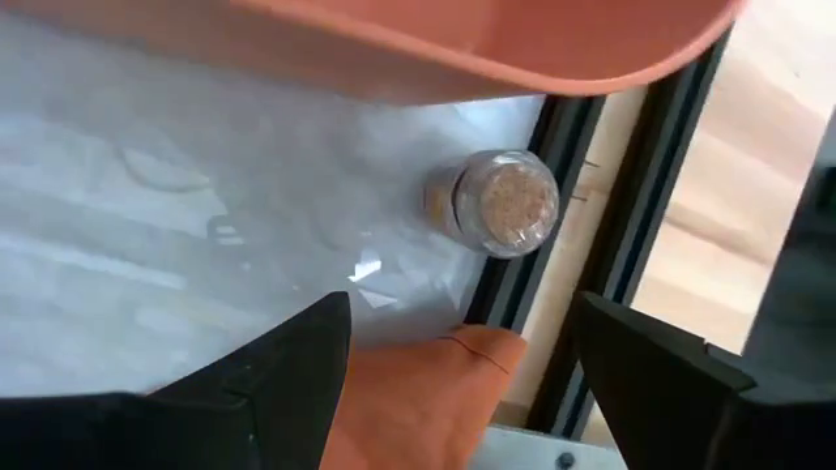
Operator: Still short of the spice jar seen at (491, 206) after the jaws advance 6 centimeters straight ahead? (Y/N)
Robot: N
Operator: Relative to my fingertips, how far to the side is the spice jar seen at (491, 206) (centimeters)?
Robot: right: 1.2 centimeters
